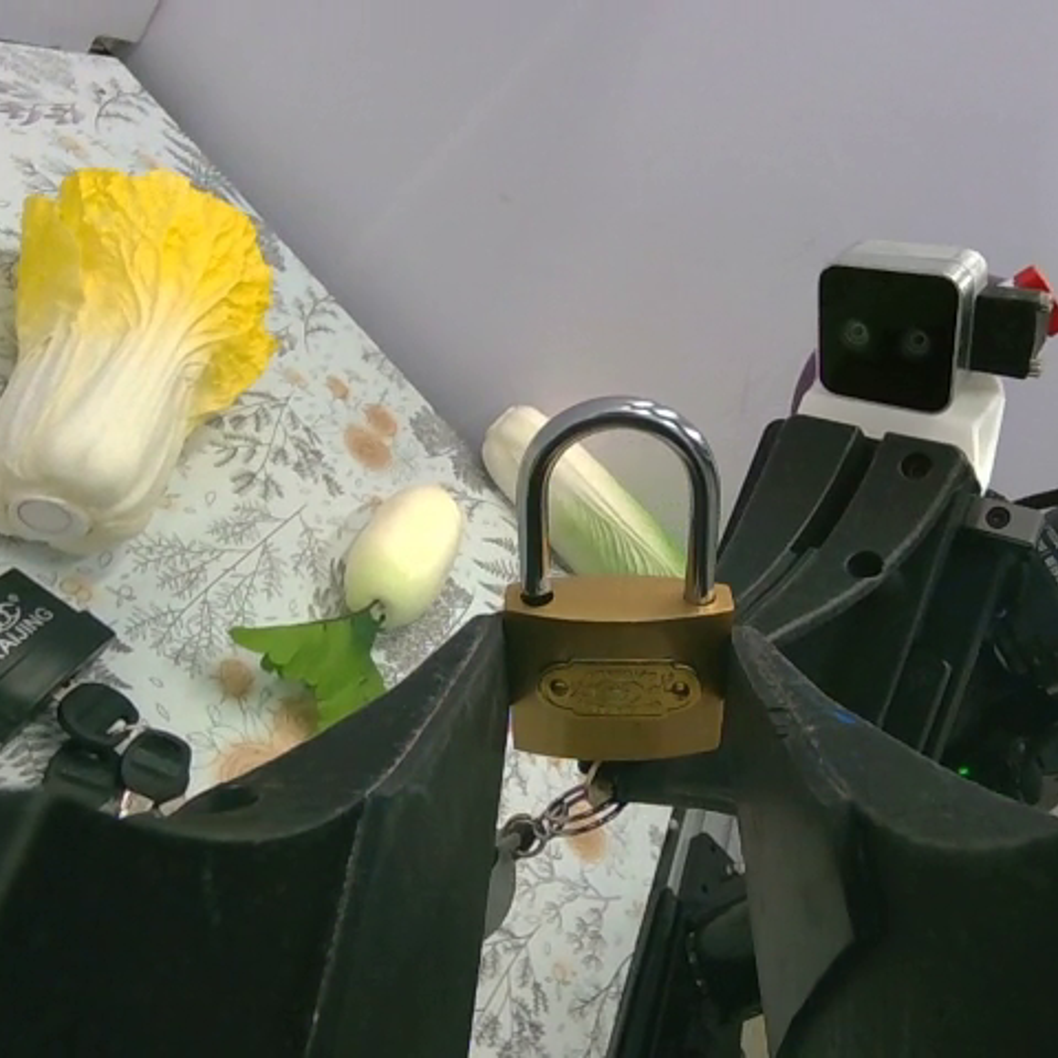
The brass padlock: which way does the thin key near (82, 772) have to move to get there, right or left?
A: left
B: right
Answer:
B
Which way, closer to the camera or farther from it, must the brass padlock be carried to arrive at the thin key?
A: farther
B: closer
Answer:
A
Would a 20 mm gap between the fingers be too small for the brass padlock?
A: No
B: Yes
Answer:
B
